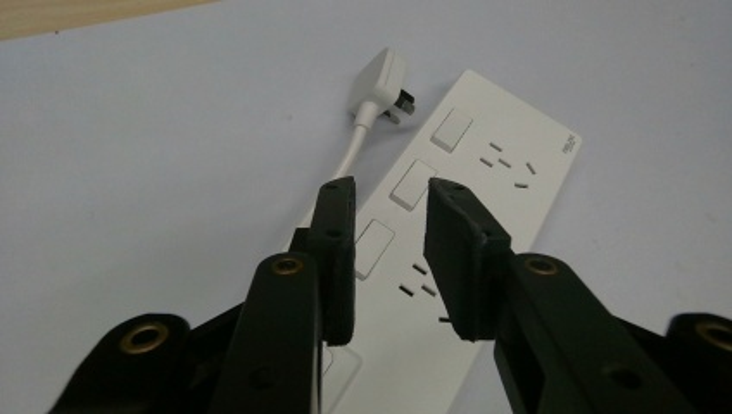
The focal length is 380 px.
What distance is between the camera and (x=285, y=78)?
247 millimetres

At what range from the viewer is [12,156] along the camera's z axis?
205 mm

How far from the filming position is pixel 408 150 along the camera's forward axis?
20.8cm

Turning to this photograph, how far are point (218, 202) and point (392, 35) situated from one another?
0.560ft

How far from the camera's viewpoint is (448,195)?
0.098m

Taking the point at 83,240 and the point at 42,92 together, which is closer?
the point at 83,240

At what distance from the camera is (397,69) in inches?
8.73

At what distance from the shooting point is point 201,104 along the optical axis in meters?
0.232

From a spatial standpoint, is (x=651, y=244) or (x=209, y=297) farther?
(x=651, y=244)

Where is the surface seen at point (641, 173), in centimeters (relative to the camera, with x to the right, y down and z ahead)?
(18.7, -2.3, 25.3)

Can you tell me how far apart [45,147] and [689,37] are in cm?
47.6

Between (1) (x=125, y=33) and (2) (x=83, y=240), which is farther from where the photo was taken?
(1) (x=125, y=33)

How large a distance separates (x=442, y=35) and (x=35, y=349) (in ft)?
0.998

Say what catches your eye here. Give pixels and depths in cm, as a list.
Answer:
- strip (484, 173): 20.8 cm

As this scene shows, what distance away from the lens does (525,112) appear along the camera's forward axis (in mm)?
229

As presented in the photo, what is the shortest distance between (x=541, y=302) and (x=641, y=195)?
23.8 cm

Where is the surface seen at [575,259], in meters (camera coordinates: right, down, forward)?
(0.125, 0.031, 0.222)

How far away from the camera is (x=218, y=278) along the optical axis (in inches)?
7.67
